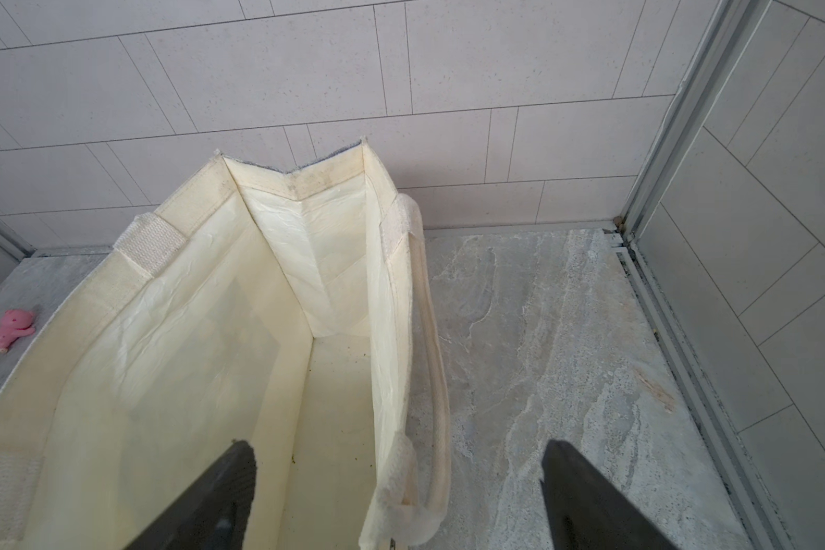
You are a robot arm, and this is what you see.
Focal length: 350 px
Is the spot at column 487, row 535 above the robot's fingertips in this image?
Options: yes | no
no

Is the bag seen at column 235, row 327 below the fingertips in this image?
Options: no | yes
no

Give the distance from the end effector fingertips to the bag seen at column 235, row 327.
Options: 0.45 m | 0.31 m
0.31 m

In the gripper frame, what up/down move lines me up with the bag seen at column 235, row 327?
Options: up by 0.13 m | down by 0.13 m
down by 0.13 m

